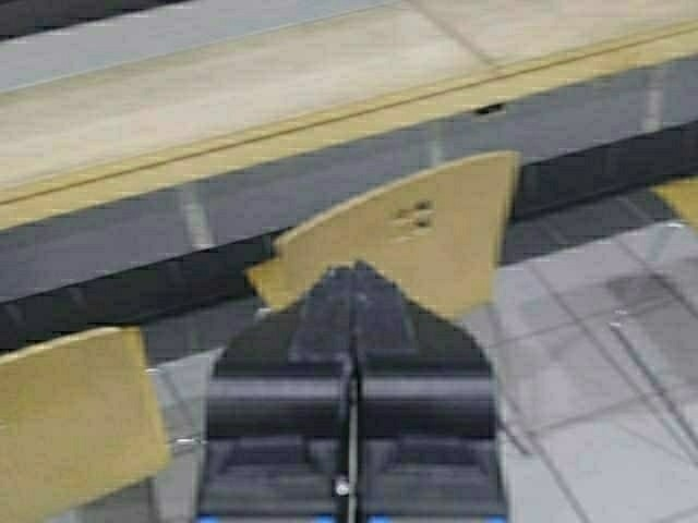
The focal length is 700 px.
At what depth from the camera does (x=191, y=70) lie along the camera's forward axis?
1.60m

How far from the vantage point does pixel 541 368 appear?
1632 mm

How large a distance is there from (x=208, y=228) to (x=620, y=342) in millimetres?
1073

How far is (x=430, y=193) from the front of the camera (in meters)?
0.96

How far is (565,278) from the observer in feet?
6.09

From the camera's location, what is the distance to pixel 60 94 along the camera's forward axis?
1588mm

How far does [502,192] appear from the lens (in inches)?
42.21

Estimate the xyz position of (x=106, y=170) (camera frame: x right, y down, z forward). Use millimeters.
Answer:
(-504, -137, 1286)

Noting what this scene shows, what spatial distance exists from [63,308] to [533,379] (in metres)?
1.24

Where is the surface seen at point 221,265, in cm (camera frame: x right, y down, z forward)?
(-43.7, 5.5, 193.0)

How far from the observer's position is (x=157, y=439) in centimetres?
104.9

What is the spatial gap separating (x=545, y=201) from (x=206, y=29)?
41.08 inches

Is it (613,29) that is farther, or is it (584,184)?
(584,184)

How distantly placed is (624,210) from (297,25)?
3.474 feet

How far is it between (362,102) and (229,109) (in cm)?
27.3

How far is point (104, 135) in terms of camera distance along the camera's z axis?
4.566ft

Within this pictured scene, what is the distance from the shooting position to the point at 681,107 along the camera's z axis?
2029 millimetres

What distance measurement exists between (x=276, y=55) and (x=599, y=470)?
112.9 cm

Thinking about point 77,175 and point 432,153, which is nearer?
point 77,175

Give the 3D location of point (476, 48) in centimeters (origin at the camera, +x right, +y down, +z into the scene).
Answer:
(19.7, -41.5, 148.5)

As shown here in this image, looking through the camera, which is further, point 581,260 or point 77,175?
point 581,260
